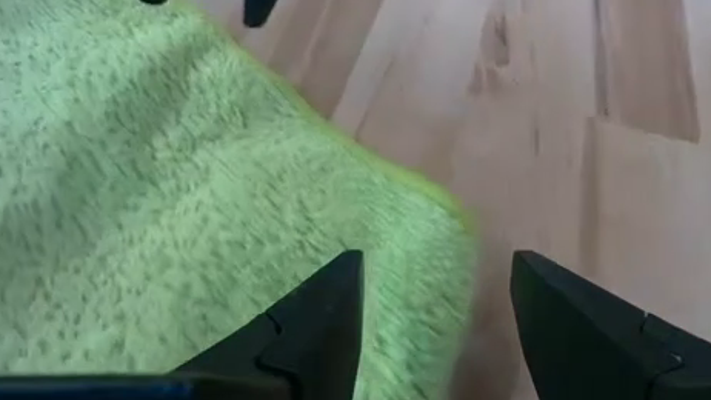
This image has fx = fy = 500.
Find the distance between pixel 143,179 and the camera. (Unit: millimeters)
Roughly 158 millimeters

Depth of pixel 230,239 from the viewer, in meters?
Roughly 0.147 meters

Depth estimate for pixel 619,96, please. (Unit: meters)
Roughly 0.180 meters

